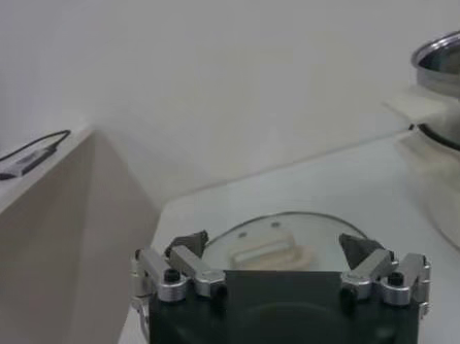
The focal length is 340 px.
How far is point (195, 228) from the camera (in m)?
0.603
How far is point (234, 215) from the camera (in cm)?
60.3
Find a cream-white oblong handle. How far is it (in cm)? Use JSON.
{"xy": [419, 105], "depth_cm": 33.3}
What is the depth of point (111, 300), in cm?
83.5
